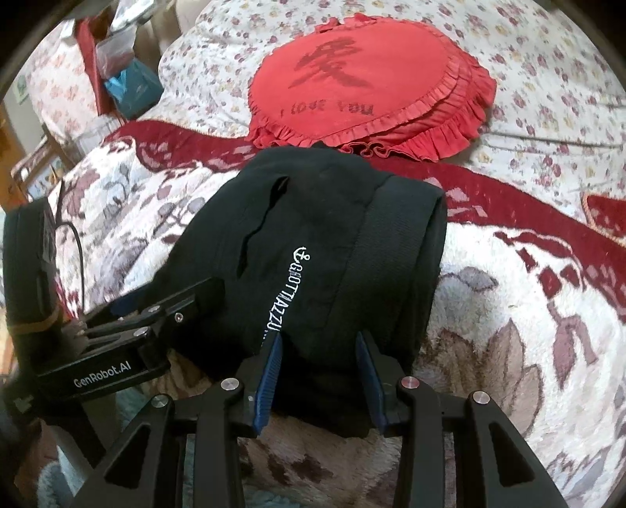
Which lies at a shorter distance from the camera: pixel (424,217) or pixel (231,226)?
pixel (424,217)

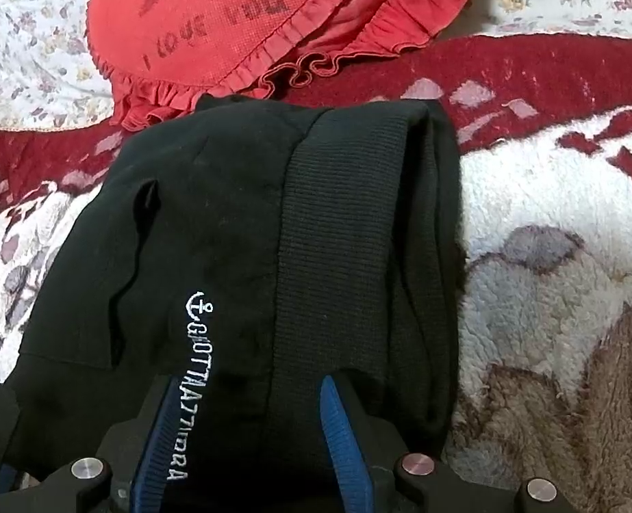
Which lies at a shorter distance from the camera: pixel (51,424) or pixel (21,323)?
pixel (51,424)

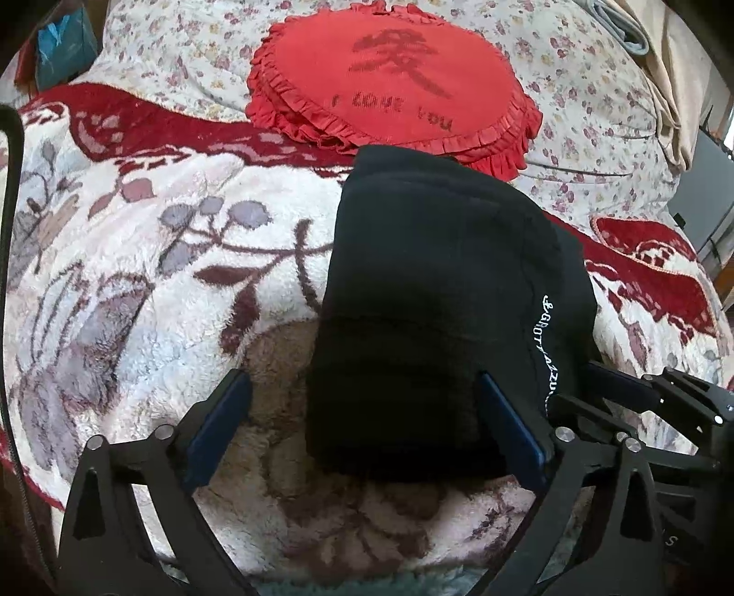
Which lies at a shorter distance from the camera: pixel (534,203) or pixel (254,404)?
pixel (254,404)

